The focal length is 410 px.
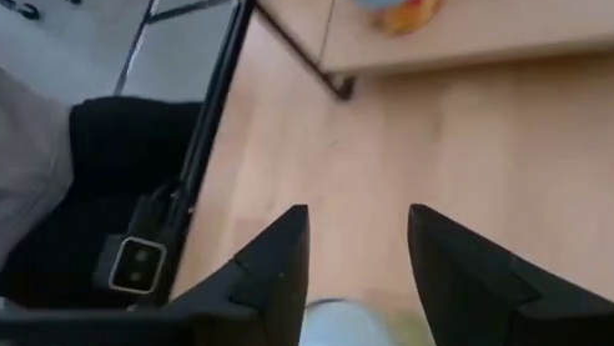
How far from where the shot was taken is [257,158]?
385 millimetres

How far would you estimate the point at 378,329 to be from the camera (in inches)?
6.94

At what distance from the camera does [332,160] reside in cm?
33.9

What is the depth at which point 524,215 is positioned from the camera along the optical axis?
24.9cm

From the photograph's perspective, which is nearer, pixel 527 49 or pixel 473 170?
pixel 527 49

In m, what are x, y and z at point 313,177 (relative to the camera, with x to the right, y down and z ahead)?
(0.006, 0.004, 0.342)

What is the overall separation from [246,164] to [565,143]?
0.869 feet

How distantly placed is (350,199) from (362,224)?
24 mm

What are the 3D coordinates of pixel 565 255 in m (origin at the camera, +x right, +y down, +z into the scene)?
(0.153, 0.049, 0.230)

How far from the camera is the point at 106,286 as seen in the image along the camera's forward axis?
1.124 ft

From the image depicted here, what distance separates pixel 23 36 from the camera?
2506 millimetres

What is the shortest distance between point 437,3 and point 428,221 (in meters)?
0.24

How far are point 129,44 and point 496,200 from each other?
2224 mm

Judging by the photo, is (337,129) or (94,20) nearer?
(337,129)

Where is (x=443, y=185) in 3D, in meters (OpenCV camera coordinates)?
(0.098, 0.009, 0.283)

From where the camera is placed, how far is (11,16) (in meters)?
2.59

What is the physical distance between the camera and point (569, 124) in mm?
254

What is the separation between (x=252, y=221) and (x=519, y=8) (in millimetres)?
264

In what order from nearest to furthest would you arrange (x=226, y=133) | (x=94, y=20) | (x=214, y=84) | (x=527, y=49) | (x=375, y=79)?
(x=527, y=49)
(x=375, y=79)
(x=226, y=133)
(x=214, y=84)
(x=94, y=20)

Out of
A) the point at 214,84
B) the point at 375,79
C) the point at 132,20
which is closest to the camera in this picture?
the point at 375,79

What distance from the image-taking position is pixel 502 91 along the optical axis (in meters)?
0.28

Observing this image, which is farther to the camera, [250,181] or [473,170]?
[250,181]

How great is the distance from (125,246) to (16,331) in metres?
0.35
